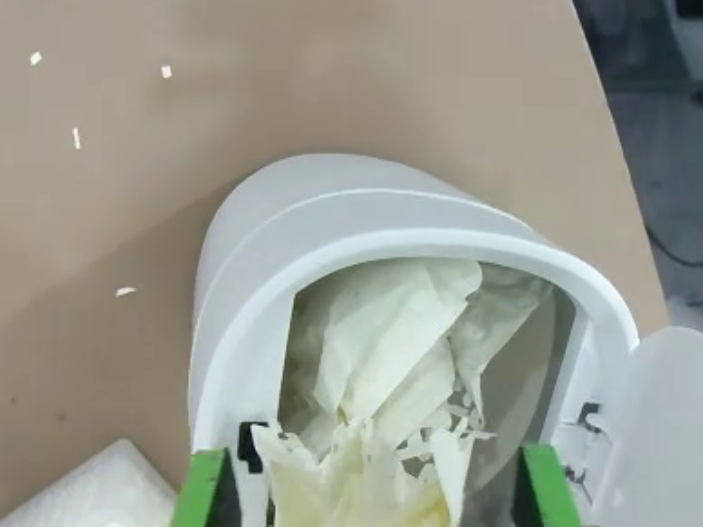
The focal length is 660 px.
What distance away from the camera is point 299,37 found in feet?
0.869

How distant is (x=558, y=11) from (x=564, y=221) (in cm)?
10.4

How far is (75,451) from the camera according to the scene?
29.8 centimetres

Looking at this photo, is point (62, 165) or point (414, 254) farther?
point (62, 165)

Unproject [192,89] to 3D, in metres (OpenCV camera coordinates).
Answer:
(-0.066, -0.072, 0.262)

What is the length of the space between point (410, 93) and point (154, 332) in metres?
0.155

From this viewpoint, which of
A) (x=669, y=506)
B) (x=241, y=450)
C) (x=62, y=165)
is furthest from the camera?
(x=62, y=165)

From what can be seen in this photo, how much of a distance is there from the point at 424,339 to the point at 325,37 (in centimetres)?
15.2

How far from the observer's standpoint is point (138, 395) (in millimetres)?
296

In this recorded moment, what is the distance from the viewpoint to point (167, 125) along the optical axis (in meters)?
0.264

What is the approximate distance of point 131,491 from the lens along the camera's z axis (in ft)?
0.870

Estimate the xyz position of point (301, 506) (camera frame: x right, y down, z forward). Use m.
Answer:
(-0.013, 0.060, 0.155)

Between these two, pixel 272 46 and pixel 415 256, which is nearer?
pixel 415 256

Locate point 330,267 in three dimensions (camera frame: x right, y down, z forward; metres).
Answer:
(-0.005, 0.001, 0.156)

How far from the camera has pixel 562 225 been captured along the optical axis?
12.50 inches

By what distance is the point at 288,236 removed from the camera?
0.171 m

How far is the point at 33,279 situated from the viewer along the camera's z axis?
270 mm

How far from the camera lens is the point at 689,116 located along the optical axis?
1324mm

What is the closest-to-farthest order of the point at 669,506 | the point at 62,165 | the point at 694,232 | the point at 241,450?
the point at 669,506 → the point at 241,450 → the point at 62,165 → the point at 694,232

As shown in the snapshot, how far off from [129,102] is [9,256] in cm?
8.5

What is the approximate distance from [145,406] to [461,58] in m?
0.215

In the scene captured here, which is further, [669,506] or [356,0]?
[356,0]

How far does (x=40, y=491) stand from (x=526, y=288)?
25.9 cm
